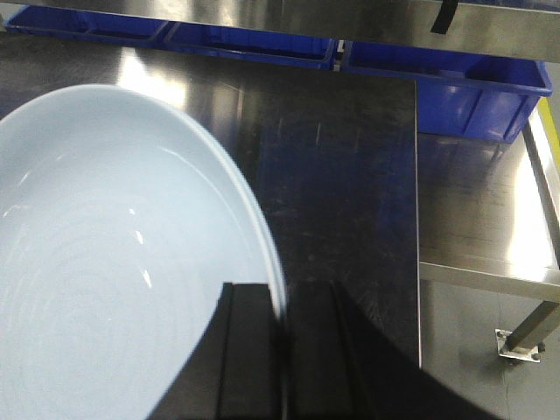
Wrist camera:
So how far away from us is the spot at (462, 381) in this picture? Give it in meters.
1.116 metres.
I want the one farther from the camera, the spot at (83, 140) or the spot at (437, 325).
The spot at (437, 325).
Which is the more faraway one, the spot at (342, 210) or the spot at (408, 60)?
The spot at (408, 60).
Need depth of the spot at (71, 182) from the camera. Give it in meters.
0.186 metres.
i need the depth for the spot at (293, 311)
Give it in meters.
0.099 metres.
